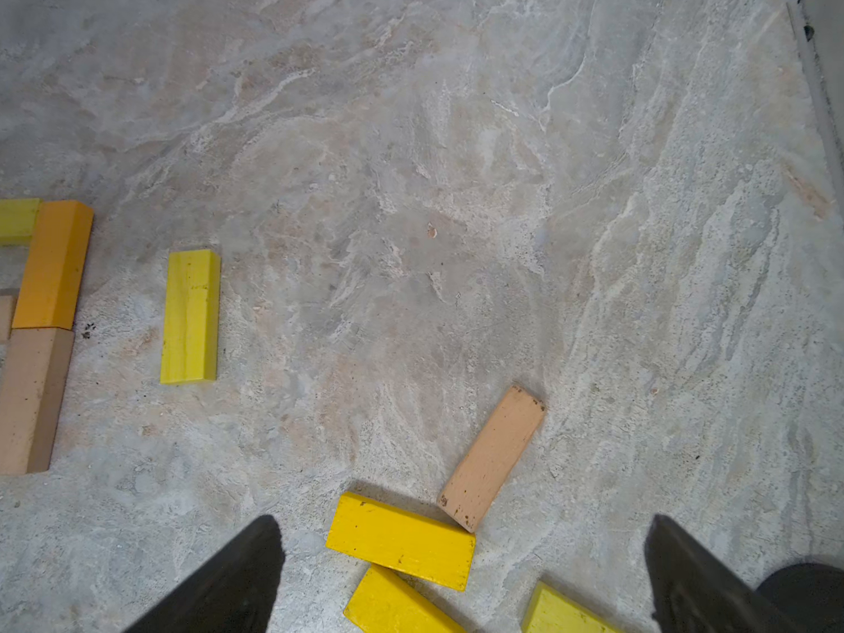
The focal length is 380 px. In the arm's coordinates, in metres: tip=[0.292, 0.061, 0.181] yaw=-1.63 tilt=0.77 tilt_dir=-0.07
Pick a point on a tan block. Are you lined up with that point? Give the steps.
Tan block: at (479, 477)
Going straight down, the gripper lands at: (454, 479)
Offset right in the image ≈ 0.016 m
Offset up in the image ≈ 0.001 m
Image right, in the arm's axes = (cos(yaw), sin(yaw)) = (cos(-1.63), sin(-1.63)) = (-0.059, -0.998)
Image up, in the arm's axes = (-sin(yaw), cos(yaw)) = (0.998, -0.059)
Move = offset right × image right + offset up × image up = 0.016 × (-0.059, -0.998) + 0.001 × (0.998, -0.059) = (0.000, -0.016) m
Target = tip + move = (0.292, 0.061) + (0.000, -0.016) = (0.292, 0.045) m
Length of the move = √(0.000² + (-0.016)²) = 0.016 m
Lined up (within 0.02 m)? 0.016 < 0.02, so yes
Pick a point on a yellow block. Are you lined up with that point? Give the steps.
Yellow block: at (378, 533)
Going straight down, the gripper lands at: (454, 479)
Offset right in the image ≈ -0.048 m
Offset up in the image ≈ -0.031 m
Image right, in the arm's axes = (cos(yaw), sin(yaw)) = (cos(-1.63), sin(-1.63)) = (-0.059, -0.998)
Image up, in the arm's axes = (-sin(yaw), cos(yaw)) = (0.998, -0.059)
Move = offset right × image right + offset up × image up = -0.048 × (-0.059, -0.998) + (-0.031) × (0.998, -0.059) = (-0.028, 0.050) m
Target = tip + move = (0.292, 0.061) + (-0.028, 0.050) = (0.264, 0.111) m
Length of the move = √((-0.028)² + 0.050²) = 0.057 m
Lined up (within 0.02 m)? 0.057 ≥ 0.02, so no
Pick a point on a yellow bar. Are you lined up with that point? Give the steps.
Yellow bar: at (385, 608)
Going straight down, the gripper lands at: (454, 479)
Offset right in the image ≈ -0.041 m
Offset up in the image ≈ -0.070 m
Image right, in the arm's axes = (cos(yaw), sin(yaw)) = (cos(-1.63), sin(-1.63)) = (-0.059, -0.998)
Image up, in the arm's axes = (-sin(yaw), cos(yaw)) = (0.998, -0.059)
Move = offset right × image right + offset up × image up = -0.041 × (-0.059, -0.998) + (-0.070) × (0.998, -0.059) = (-0.067, 0.045) m
Target = tip + move = (0.292, 0.061) + (-0.067, 0.045) = (0.225, 0.106) m
Length of the move = √((-0.067)² + 0.045²) = 0.081 m
Lined up (within 0.02 m)? 0.081 ≥ 0.02, so no
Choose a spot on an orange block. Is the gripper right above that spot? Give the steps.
Orange block: at (44, 301)
Going straight down, the gripper lands at: (454, 479)
Offset right in the image ≈ -0.295 m
Offset up in the image ≈ 0.107 m
Image right, in the arm's axes = (cos(yaw), sin(yaw)) = (cos(-1.63), sin(-1.63)) = (-0.059, -0.998)
Image up, in the arm's axes = (-sin(yaw), cos(yaw)) = (0.998, -0.059)
Move = offset right × image right + offset up × image up = -0.295 × (-0.059, -0.998) + 0.107 × (0.998, -0.059) = (0.124, 0.288) m
Target = tip + move = (0.292, 0.061) + (0.124, 0.288) = (0.416, 0.349) m
Length of the move = √(0.124² + 0.288²) = 0.314 m
Lined up (within 0.02 m)? 0.314 ≥ 0.02, so no
